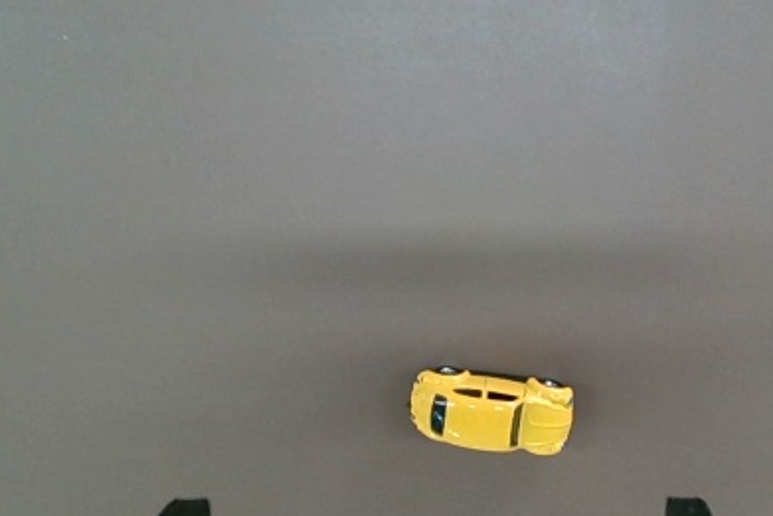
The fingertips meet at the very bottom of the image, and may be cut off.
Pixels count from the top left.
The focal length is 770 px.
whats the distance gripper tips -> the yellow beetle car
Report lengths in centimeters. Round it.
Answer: about 32 centimetres
